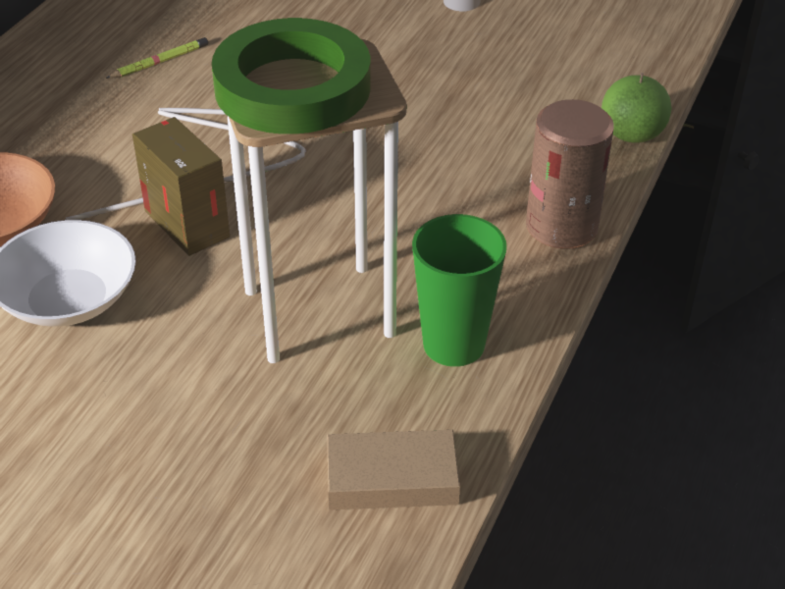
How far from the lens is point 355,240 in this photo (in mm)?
1146

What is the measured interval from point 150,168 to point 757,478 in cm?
118.2

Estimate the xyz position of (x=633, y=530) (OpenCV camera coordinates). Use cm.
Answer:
(35.3, 34.6, 184.9)

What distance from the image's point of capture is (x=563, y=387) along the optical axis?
205.4 cm

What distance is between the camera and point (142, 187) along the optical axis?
114.8 centimetres

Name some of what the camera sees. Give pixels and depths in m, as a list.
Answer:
- can (568, 173): 1.074 m

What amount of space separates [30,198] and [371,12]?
0.47 meters

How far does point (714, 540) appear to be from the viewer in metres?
1.84

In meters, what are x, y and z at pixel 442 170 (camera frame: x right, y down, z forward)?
(0.048, -0.120, 1.221)

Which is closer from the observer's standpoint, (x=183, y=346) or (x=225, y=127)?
(x=183, y=346)

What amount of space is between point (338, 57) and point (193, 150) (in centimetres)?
22.2

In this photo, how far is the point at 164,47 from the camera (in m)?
1.38

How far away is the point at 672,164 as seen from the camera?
2.48 metres

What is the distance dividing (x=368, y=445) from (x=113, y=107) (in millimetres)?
537

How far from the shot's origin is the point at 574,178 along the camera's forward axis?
1077 mm

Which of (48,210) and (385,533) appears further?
(48,210)

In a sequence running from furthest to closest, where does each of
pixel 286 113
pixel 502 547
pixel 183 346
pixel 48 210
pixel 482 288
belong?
1. pixel 502 547
2. pixel 48 210
3. pixel 183 346
4. pixel 482 288
5. pixel 286 113

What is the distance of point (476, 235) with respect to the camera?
1.00 metres
